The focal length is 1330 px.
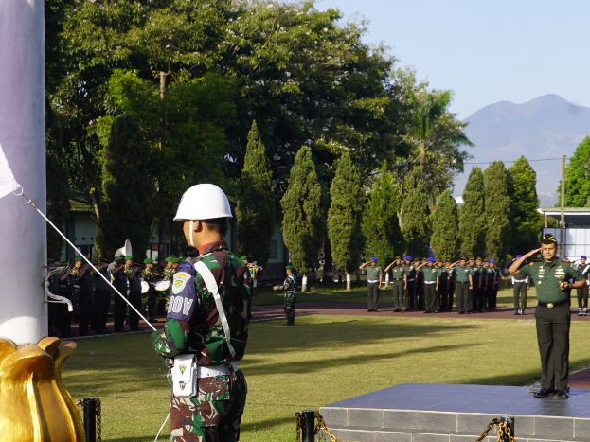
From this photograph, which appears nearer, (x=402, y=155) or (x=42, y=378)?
(x=42, y=378)

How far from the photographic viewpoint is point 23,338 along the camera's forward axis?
737 centimetres

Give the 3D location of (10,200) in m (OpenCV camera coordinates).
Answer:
(-1.60, -0.12, 7.39)

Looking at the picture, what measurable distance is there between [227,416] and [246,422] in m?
9.03

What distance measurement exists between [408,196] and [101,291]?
1421 inches

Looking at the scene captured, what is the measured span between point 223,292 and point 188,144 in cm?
4144

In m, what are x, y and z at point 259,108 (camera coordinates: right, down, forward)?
(-1.58, -5.02, 59.46)

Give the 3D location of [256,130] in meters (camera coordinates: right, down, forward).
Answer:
(-1.59, -3.68, 53.95)

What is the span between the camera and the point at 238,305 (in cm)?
648

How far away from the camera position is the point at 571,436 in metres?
14.1

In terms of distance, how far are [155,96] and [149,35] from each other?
5.01 m

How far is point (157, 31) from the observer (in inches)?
2016

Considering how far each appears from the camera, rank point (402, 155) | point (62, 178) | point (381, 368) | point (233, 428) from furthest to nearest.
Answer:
point (402, 155) > point (62, 178) > point (381, 368) > point (233, 428)

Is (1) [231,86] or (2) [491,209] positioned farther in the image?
(2) [491,209]

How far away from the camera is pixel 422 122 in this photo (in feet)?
261

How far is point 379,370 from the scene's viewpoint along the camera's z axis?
22107 millimetres

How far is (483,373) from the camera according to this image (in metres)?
21.7

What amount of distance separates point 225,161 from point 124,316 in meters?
27.2

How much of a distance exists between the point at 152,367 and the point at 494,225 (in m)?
47.1

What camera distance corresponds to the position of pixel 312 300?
51255 millimetres

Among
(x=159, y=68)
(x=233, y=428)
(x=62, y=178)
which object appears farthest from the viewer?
(x=159, y=68)

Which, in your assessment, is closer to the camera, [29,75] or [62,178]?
[29,75]

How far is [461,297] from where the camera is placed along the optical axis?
136 feet
